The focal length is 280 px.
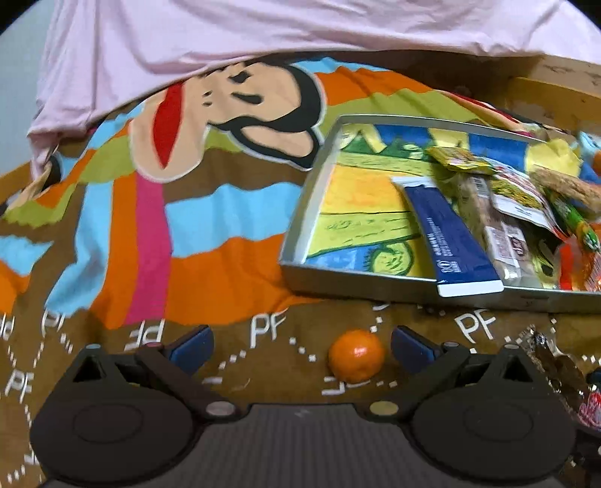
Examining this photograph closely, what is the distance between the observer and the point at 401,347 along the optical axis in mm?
119

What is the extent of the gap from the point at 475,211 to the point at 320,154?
0.168 metres

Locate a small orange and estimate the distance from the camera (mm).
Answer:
[356, 356], 149 mm

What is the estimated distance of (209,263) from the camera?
23.7cm

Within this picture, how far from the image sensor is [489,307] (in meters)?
0.164

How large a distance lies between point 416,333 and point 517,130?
0.411m

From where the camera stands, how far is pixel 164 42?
0.404 metres

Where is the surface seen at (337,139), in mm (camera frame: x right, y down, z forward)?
(45, -155, 331)

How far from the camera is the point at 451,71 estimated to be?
55.6cm

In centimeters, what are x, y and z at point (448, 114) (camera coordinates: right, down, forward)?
(21.1, -21.1, 32.2)

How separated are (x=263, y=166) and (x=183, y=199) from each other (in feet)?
0.310

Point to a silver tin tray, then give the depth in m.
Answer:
[340,283], 0.193 m

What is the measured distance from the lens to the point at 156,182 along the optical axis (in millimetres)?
277

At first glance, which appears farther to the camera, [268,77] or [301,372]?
[268,77]

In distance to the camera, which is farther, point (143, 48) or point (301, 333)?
point (143, 48)

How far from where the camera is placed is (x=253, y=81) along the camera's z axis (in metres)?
0.371

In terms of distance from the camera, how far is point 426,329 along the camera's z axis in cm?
17.4

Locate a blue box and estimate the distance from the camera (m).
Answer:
[446,233], 0.188 m

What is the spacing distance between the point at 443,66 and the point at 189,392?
0.887 m

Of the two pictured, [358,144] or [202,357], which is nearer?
[202,357]
